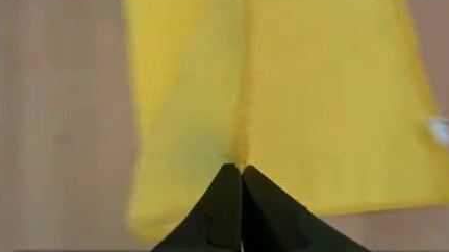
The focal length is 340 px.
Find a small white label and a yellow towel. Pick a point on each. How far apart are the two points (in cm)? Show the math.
Small white label: pixel (440, 126), depth: about 26.2 cm
Yellow towel: pixel (280, 82), depth: about 25.8 cm
Offset in the image plane: about 13.0 cm
Depth offset = 26.2 - 25.8 = 0.4 cm
Straight-line distance = sqrt(offset in the image plane^2 + depth offset^2) = sqrt(13.0^2 + 0.4^2) = 13.0 cm
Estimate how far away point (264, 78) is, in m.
0.258
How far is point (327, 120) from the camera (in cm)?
25.5
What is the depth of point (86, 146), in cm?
23.8
